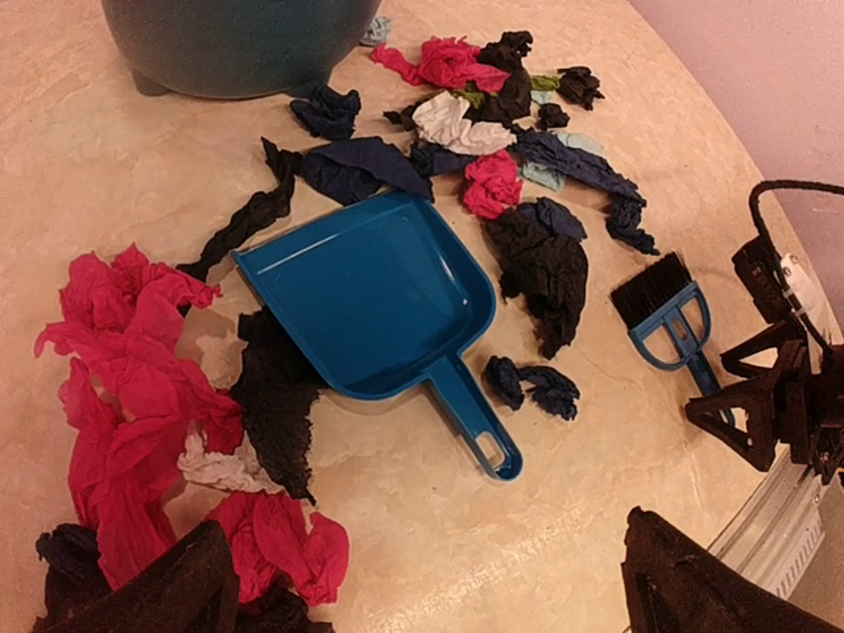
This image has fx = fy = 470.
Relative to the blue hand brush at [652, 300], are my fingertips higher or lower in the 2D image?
lower
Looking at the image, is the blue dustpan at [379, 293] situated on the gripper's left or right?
left
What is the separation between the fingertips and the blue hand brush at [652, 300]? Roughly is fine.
about 30 cm
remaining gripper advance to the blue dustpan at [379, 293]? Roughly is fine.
about 19 cm
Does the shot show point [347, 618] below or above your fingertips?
below
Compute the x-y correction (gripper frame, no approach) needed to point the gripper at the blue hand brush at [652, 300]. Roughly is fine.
right 18 cm; down 5 cm
